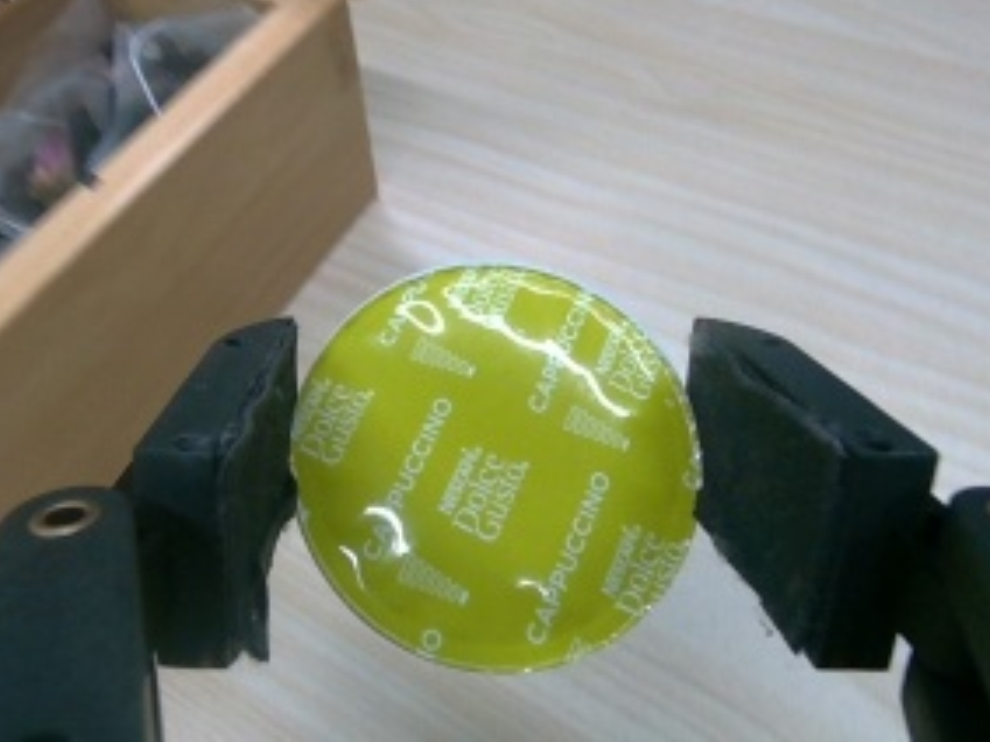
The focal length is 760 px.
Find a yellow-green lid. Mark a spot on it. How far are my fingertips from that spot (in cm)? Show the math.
Where the fingertips would meet: pixel (485, 365), depth ~ 11.2 cm
Yellow-green lid: pixel (495, 456), depth ~ 8.1 cm
Forward = object depth - fingertip depth = 8.1 - 11.2 = -3.1 cm
Right of the fingertips ~ -0.1 cm
Down from the fingertips ~ 0.8 cm
Distance = sqrt(forward**2 + right**2 + down**2) = sqrt((-3.1)**2 + (-0.1)**2 + 0.8**2) = 3.2 cm
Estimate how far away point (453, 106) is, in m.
0.276
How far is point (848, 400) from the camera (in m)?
0.073
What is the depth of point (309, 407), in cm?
8.6
